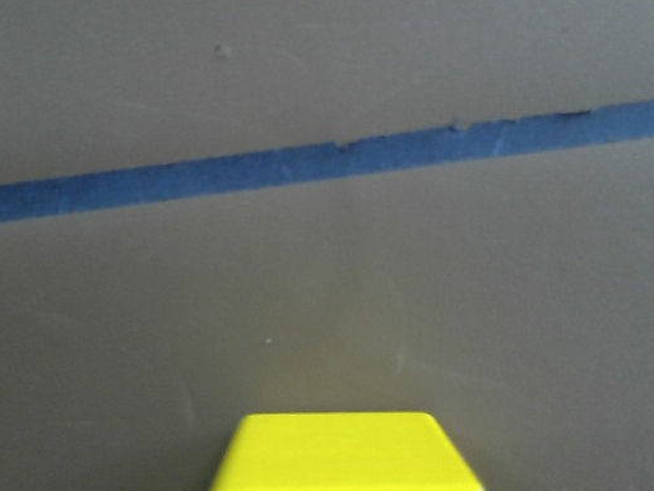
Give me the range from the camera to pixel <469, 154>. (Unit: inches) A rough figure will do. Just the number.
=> 6
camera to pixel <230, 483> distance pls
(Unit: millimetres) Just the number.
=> 111
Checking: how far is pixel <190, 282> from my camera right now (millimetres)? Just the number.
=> 157
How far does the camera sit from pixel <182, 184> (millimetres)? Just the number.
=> 158
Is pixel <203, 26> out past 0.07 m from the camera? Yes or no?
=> yes
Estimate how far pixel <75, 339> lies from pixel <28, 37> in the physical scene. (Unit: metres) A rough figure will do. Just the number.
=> 0.08
